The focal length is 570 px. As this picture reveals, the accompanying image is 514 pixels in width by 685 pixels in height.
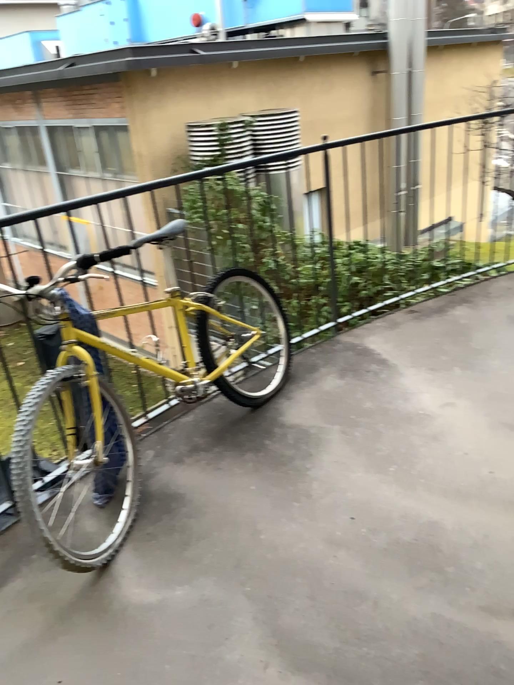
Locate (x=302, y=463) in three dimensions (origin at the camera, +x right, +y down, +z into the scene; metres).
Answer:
(0.18, 0.49, 2.18)

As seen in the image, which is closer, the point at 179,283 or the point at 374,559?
the point at 374,559

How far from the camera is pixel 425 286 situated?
355 cm

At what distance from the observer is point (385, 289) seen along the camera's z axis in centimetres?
344

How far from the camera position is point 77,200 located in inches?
79.6

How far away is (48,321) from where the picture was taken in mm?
1873

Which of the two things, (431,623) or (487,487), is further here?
(487,487)

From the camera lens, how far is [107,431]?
6.80 feet

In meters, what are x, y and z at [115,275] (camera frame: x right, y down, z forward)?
(-0.53, -0.22, 2.14)

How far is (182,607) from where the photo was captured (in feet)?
5.33

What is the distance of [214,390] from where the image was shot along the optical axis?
2652 millimetres

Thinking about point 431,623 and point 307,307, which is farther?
point 307,307

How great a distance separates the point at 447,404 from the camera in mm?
2447

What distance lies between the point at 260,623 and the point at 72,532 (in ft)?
2.38

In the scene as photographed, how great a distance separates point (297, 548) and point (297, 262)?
5.23 feet

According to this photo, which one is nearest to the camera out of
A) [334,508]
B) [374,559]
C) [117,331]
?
[374,559]

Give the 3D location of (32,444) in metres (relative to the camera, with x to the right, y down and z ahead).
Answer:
(-0.84, 0.41, 2.13)

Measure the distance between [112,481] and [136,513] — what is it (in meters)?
0.19

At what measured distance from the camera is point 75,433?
79.9 inches

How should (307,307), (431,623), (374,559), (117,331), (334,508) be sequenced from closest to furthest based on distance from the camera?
1. (431,623)
2. (374,559)
3. (334,508)
4. (117,331)
5. (307,307)

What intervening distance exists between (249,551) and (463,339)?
1.75m

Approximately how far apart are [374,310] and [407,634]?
2.08 metres

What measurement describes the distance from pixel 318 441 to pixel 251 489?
1.25ft
